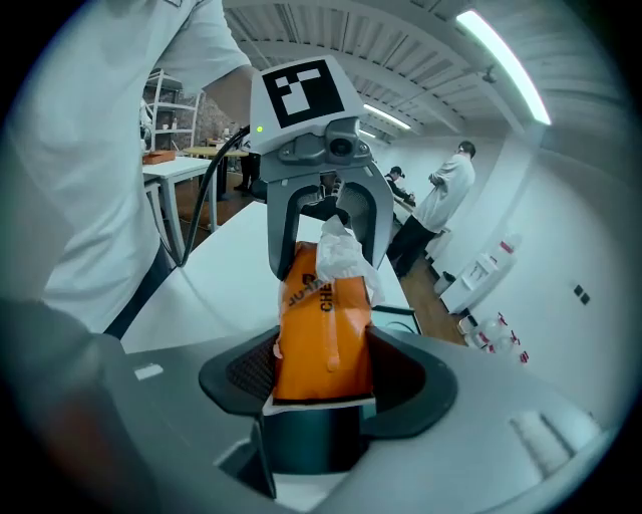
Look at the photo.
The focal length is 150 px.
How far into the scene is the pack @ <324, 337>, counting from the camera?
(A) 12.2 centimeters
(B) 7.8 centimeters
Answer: (B) 7.8 centimeters
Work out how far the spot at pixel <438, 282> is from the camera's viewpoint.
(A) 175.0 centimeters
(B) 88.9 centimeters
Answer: (A) 175.0 centimeters
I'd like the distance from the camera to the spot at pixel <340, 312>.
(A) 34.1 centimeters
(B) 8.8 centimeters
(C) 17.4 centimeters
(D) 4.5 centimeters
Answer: (B) 8.8 centimeters
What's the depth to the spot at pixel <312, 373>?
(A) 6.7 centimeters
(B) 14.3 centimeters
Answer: (A) 6.7 centimeters
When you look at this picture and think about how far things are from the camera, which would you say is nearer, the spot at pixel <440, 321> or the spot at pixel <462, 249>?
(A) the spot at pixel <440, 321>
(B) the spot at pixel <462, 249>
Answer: (A) the spot at pixel <440, 321>
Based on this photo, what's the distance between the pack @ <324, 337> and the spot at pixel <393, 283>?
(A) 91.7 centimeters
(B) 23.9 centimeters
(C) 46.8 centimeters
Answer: (C) 46.8 centimeters
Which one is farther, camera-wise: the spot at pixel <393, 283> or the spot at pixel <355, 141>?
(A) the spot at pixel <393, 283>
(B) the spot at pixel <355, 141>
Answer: (A) the spot at pixel <393, 283>
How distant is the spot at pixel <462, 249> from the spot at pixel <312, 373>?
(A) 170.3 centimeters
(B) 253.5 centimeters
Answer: (B) 253.5 centimeters
